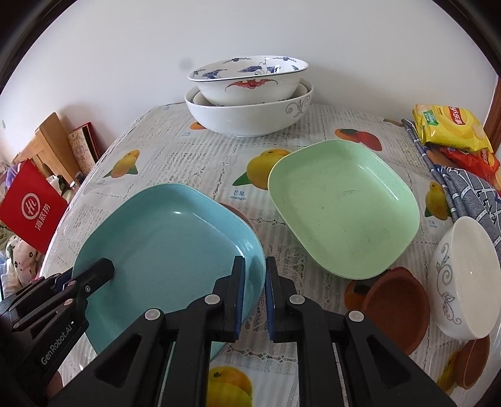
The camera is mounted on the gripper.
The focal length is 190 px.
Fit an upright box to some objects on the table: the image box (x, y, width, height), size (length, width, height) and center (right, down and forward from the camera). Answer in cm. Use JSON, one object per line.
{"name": "green plate", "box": [268, 140, 152, 140], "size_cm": [14.5, 13.3, 3.0], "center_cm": [10.2, -0.3, 17.4]}

